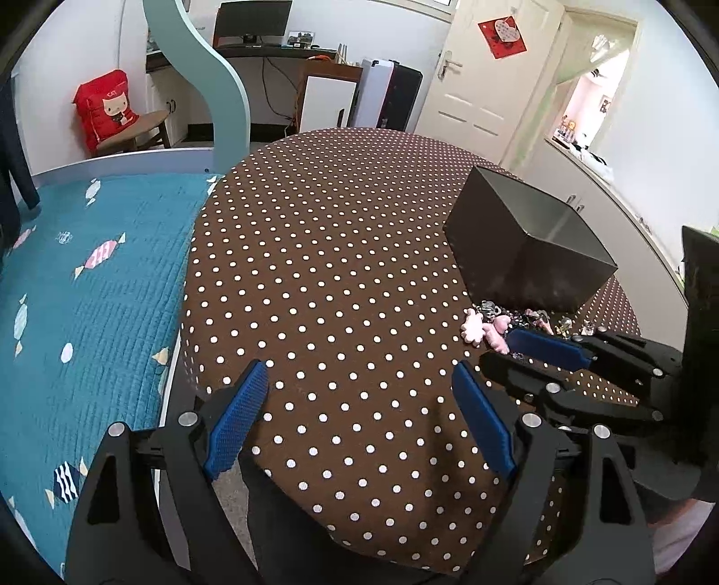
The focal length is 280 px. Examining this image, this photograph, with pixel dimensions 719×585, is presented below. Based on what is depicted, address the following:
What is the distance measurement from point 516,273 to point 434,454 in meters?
0.124

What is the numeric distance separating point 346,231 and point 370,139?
0.235 metres

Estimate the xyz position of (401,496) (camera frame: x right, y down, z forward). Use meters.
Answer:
(0.019, 0.095, 0.100)

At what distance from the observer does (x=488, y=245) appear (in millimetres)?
176

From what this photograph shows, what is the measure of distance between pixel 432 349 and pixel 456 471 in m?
0.074

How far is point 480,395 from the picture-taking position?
8.7 centimetres

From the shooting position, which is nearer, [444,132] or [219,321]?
[219,321]

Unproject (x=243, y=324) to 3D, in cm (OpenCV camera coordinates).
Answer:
(-6.3, 1.9, 14.0)

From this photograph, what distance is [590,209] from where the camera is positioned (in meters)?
0.786

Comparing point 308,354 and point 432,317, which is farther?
point 432,317

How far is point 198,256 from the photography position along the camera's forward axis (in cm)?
16.1

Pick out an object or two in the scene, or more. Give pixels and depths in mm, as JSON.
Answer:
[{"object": "brown polka-dot tablecloth", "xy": [342, 252], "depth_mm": 193}, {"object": "dark metal box", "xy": [526, 252], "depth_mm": 149}]

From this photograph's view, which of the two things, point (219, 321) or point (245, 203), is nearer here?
point (219, 321)

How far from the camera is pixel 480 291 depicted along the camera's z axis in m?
0.185

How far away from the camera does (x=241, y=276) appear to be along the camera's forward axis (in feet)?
0.525

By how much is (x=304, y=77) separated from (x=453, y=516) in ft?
5.397

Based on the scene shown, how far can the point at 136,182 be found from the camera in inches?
23.33

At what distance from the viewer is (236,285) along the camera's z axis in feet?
0.508
